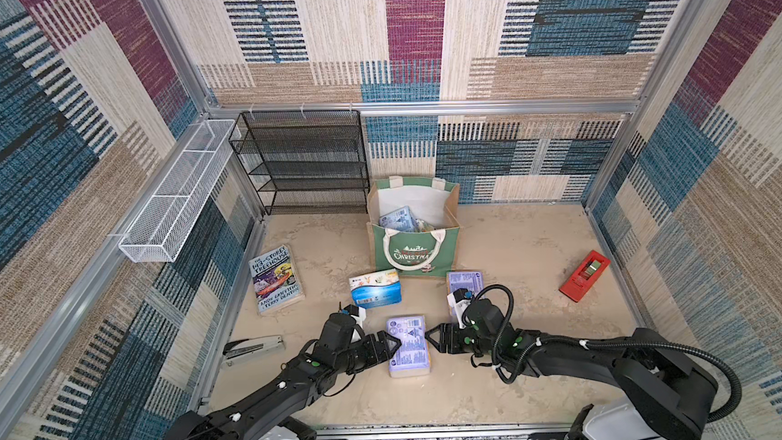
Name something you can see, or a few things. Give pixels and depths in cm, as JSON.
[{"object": "red tape dispenser", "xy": [590, 269], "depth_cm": 97.9}, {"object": "black wire mesh shelf", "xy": [295, 159], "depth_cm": 111.7}, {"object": "colourful paperback book", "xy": [277, 284], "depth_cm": 100.7}, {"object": "green burlap Christmas canvas bag", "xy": [413, 225], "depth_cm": 100.2}, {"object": "black stapler", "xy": [257, 349], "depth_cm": 88.3}]
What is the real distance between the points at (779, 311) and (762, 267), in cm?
8.1
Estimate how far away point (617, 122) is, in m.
1.025
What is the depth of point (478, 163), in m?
1.138
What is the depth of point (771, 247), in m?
0.631
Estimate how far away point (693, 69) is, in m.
0.801
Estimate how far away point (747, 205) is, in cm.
67.3
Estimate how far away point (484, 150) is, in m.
1.108
